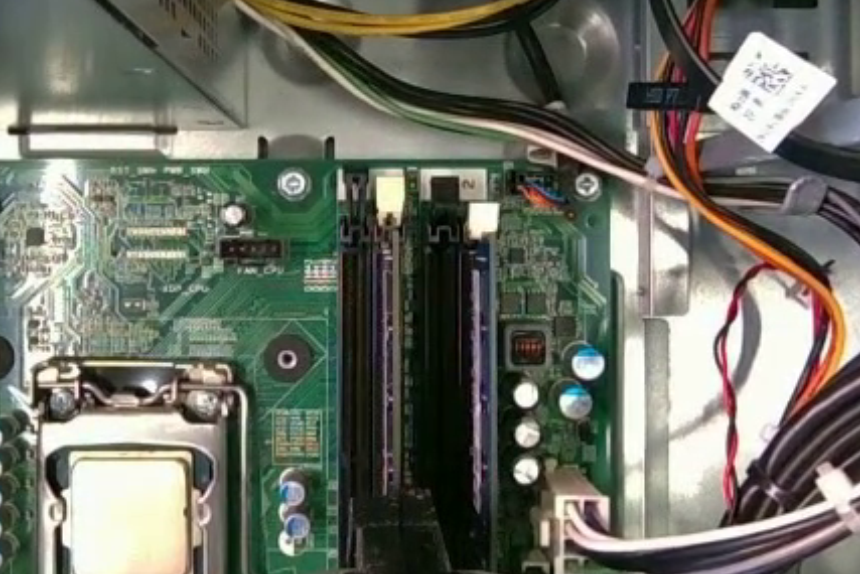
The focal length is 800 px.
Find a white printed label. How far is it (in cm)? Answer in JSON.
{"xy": [770, 87], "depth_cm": 11.8}
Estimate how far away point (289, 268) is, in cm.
19.8
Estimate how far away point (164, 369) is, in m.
0.20
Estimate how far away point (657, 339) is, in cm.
20.3
